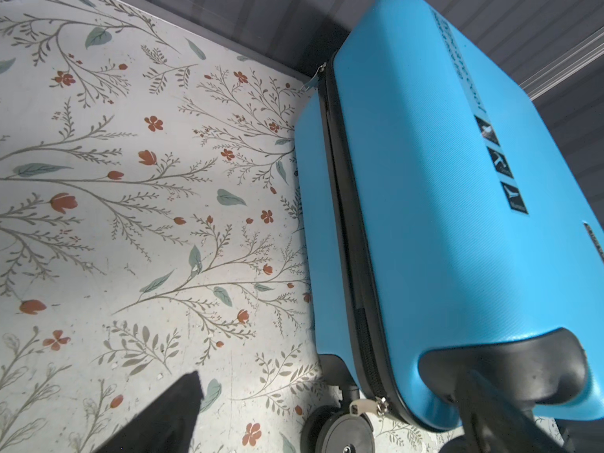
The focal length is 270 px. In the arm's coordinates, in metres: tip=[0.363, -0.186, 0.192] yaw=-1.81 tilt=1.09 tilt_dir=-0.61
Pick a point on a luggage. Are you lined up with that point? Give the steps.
Luggage: at (467, 270)
Going straight down, the gripper lands at: (202, 392)
Gap right in the image ≈ 0.091 m
Gap up in the image ≈ 0.057 m
Image right, in the arm's axes = (cos(yaw), sin(yaw)) = (cos(-1.81), sin(-1.81)) = (-0.237, -0.972)
Image up, in the arm's axes = (-sin(yaw), cos(yaw)) = (0.972, -0.237)
Move = gap right * image right + gap up * image up = 0.091 * (-0.237, -0.972) + 0.057 * (0.972, -0.237) = (0.034, -0.102) m
New position = tip + move = (0.363, -0.186) + (0.034, -0.102) = (0.397, -0.288) m
Length of the move = sqrt(0.034^2 + (-0.102)^2) = 0.108 m
Lined up (within 0.02 m)? 0.108 >= 0.02, so no
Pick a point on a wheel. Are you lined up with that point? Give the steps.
Wheel: at (344, 449)
Going straight down, the gripper lands at: (202, 392)
Gap right in the image ≈ 0.116 m
Gap up in the image ≈ -0.041 m
Image right, in the arm's axes = (cos(yaw), sin(yaw)) = (cos(-1.81), sin(-1.81)) = (-0.237, -0.972)
Image up, in the arm's axes = (-sin(yaw), cos(yaw)) = (0.972, -0.237)
Move = gap right * image right + gap up * image up = 0.116 * (-0.237, -0.972) + (-0.041) * (0.972, -0.237) = (-0.067, -0.103) m
New position = tip + move = (0.363, -0.186) + (-0.067, -0.103) = (0.296, -0.289) m
Length of the move = sqrt((-0.067)^2 + (-0.103)^2) = 0.123 m
Lined up (within 0.02 m)? 0.123 >= 0.02, so no
